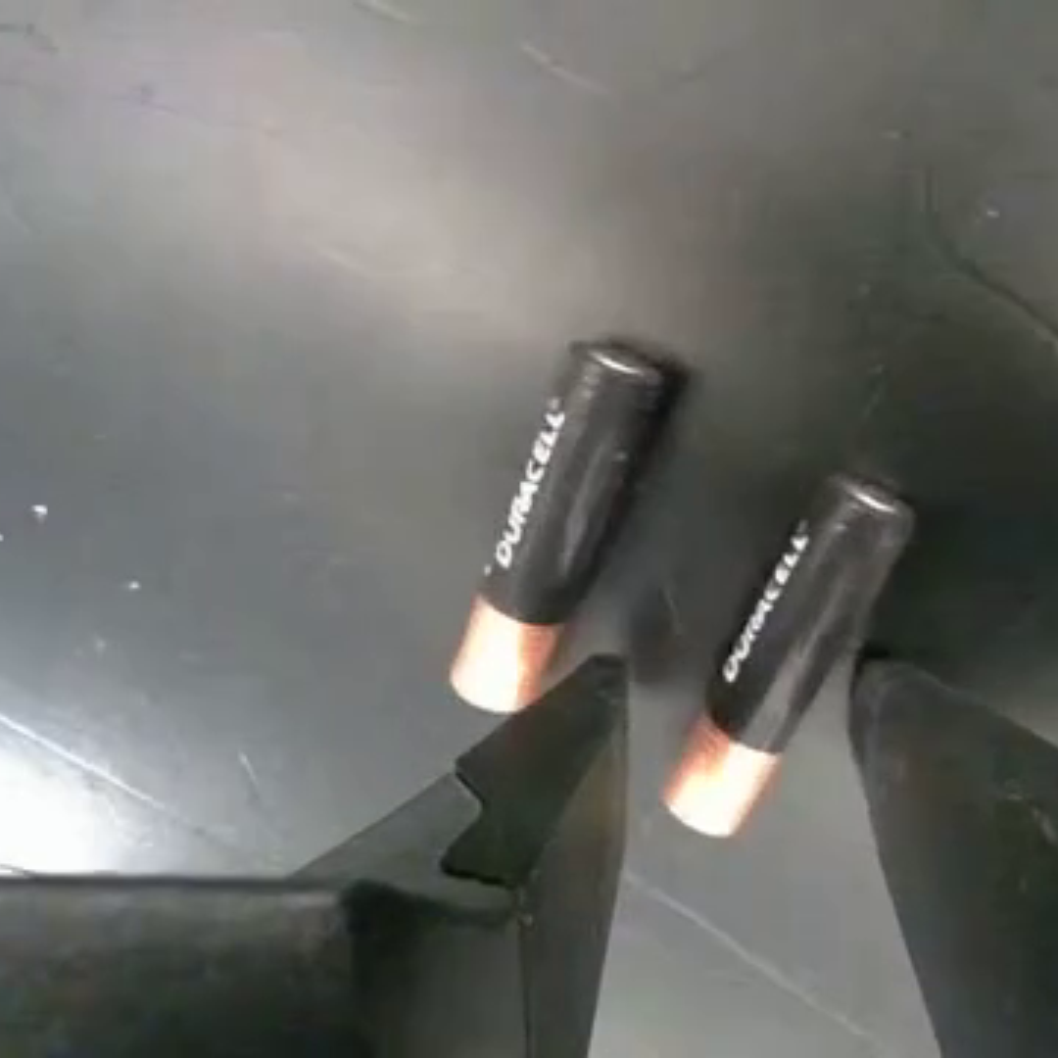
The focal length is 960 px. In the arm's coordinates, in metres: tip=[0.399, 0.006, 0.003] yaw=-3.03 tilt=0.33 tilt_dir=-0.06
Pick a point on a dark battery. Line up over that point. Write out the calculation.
Dark battery: pixel (783, 648)
Where the gripper would land: (754, 703)
Gap right in the picture: about 0.003 m
Gap up in the picture: about 0.008 m
Picture right, in the arm's axes = (cos(yaw), sin(yaw)) = (cos(-3.03), sin(-3.03)) = (-0.994, -0.111)
Picture up, in the arm's axes = (-sin(yaw), cos(yaw)) = (0.111, -0.994)
Move = gap right * picture right + gap up * picture up = 0.003 * (-0.994, -0.111) + 0.008 * (0.111, -0.994) = (-0.002, -0.008) m
Goal = tip + move = (0.399, 0.006) + (-0.002, -0.008) = (0.397, -0.002) m
Length of the move = sqrt((-0.002)^2 + (-0.008)^2) = 0.008 m
Already lined up (within 0.02 m)? 0.008 < 0.02, so yes
